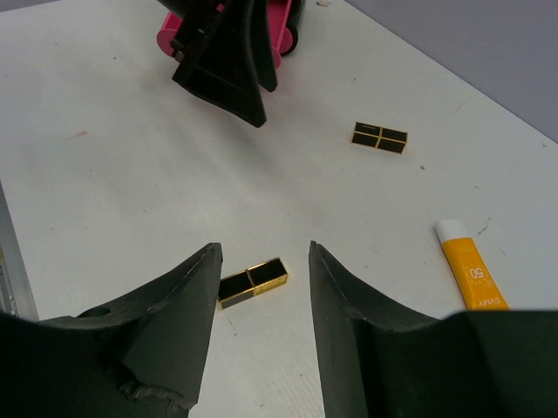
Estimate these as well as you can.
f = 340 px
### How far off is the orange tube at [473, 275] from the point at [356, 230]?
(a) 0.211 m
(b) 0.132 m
b

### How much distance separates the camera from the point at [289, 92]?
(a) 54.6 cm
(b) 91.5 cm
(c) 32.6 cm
a

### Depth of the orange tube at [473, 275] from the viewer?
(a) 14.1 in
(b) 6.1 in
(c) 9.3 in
a

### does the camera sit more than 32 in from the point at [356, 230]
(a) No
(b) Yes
a

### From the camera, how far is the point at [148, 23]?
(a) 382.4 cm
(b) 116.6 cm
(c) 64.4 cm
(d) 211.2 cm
c

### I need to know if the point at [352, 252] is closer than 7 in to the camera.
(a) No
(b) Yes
a

